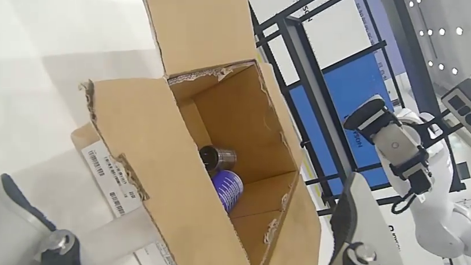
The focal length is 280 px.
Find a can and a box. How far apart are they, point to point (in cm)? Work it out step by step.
Can: pixel (227, 184), depth: about 47.3 cm
Box: pixel (217, 96), depth: about 55.0 cm
Offset in the image plane: about 17.2 cm
Depth offset = 55.0 - 47.3 = 7.7 cm
Distance = sqrt(offset in the image plane^2 + depth offset^2) = sqrt(17.2^2 + 7.7^2) = 18.8 cm
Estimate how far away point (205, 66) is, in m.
0.31
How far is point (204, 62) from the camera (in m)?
0.31
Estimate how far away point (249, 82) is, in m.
0.52
